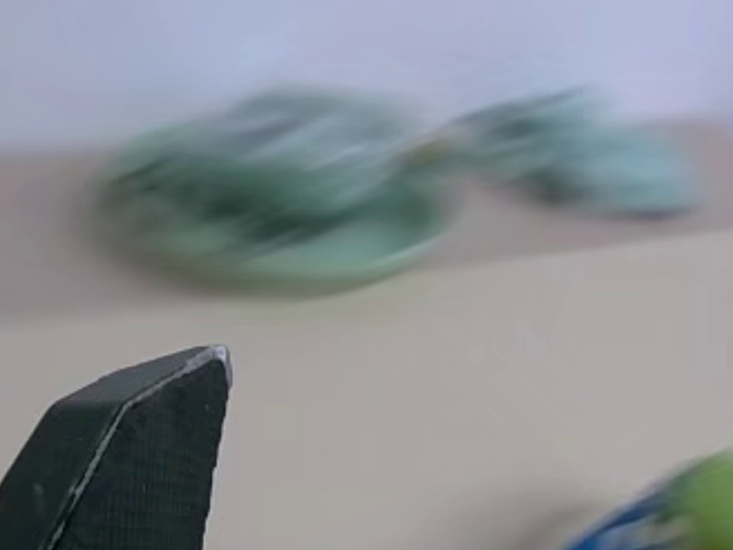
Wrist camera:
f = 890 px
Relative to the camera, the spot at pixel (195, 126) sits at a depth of 54.7 cm.
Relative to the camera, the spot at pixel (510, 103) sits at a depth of 71.4 cm.
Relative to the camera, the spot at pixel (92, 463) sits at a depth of 7.1 cm.
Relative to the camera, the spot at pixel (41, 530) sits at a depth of 6.5 cm.
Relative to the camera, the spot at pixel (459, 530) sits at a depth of 32.9 cm.
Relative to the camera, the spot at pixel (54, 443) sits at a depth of 7.4 cm.
